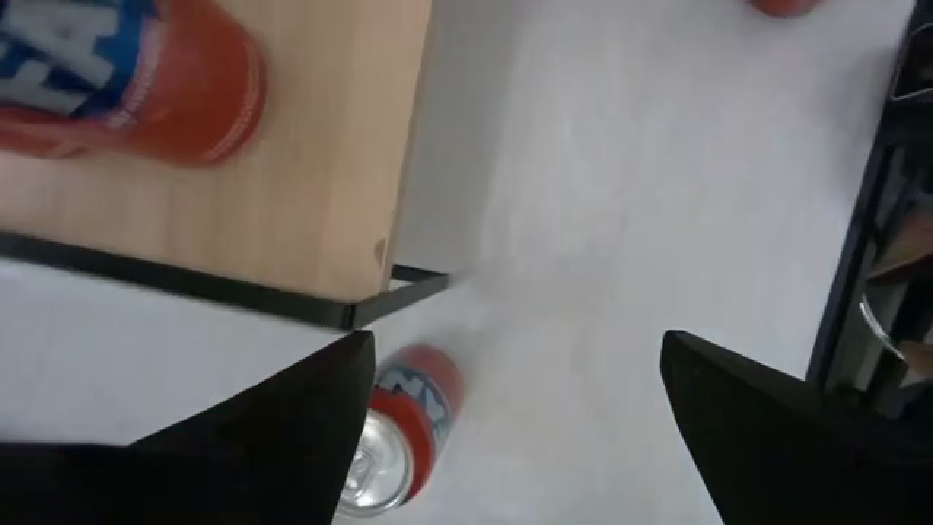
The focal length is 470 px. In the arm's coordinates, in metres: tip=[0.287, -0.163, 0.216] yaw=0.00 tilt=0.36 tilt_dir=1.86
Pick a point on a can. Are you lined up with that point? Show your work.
Can: pixel (134, 73)
Going straight down, the gripper lands at: (520, 292)
Gap right in the picture: about -0.116 m
Gap up in the picture: about 0.078 m
Picture right, in the arm's axes = (cos(yaw), sin(yaw)) = (cos(0.00), sin(0.00)) = (1.000, 0.000)
Picture up, in the arm's axes = (-sin(yaw), cos(yaw)) = (0.000, 1.000)
Move = gap right * picture right + gap up * picture up = -0.116 * (1.000, 0.000) + 0.078 * (0.000, 1.000) = (-0.116, 0.078) m
Goal = tip + move = (0.287, -0.163) + (-0.116, 0.078) = (0.171, -0.085) m
Distance to move = sqrt((-0.116)^2 + 0.078^2) = 0.140 m
Lined up (within 0.02 m)? 0.140 >= 0.02, so no
